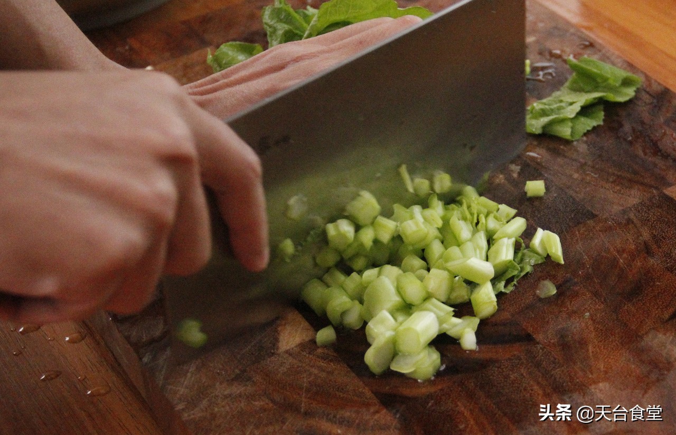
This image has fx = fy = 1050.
Does the pile of chopped vegetable at (x=420, y=271) measure less than 10 in from side to side? Answer in JSON. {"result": true}
What's the actual width across the scattered vegetable piece at (x=581, y=98)? Report lengths in inches. Answer in JSON. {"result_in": 1.7}
What is the distance between the camera and the pile of chopped vegetable at (x=420, y=271)? Report lengths in inches. Answer in JSON. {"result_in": 21.3}
